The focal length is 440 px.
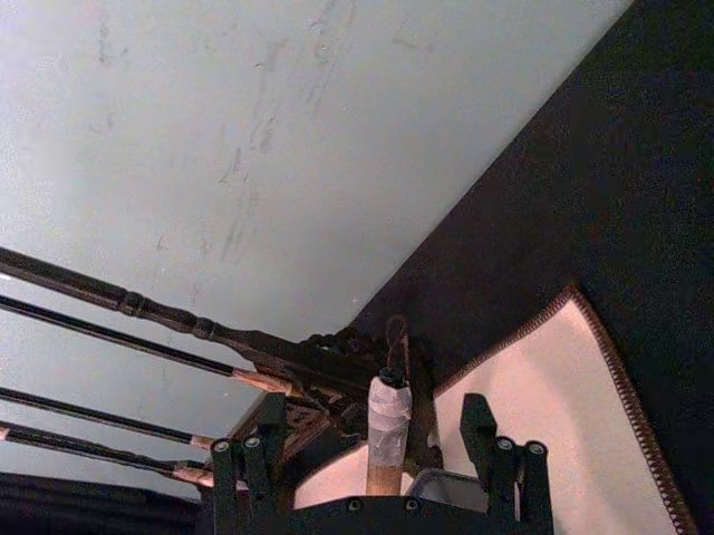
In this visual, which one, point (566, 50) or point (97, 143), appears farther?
point (97, 143)

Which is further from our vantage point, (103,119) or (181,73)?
(103,119)

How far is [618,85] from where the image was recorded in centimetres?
24.8

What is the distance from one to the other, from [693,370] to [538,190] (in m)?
0.149

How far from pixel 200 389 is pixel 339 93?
1.630 feet

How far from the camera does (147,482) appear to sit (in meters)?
0.940

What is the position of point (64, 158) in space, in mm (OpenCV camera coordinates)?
(-241, -91, 361)

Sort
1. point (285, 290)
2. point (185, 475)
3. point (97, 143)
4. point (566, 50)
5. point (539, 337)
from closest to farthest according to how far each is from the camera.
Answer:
point (539, 337) < point (566, 50) < point (97, 143) < point (185, 475) < point (285, 290)

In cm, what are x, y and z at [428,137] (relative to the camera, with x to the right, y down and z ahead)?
(5.8, -10.2, 34.1)

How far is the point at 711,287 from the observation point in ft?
0.552

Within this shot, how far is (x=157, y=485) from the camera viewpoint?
3.120 feet

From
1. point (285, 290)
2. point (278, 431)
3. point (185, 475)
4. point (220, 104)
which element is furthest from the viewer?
point (285, 290)

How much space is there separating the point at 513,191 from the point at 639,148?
9.3 cm

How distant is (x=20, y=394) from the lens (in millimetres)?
306

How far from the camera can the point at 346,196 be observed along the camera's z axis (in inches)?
15.13

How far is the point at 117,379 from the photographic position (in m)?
0.629

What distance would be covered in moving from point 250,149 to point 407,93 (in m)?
0.131

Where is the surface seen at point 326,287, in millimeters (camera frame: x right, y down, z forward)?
(-30, 20, 472)

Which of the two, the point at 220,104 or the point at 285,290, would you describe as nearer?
the point at 220,104

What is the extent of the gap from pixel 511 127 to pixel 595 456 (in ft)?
0.786

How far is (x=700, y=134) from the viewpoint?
0.633ft

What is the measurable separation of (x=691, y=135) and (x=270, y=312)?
41.3cm

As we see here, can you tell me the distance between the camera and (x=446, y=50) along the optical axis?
294mm
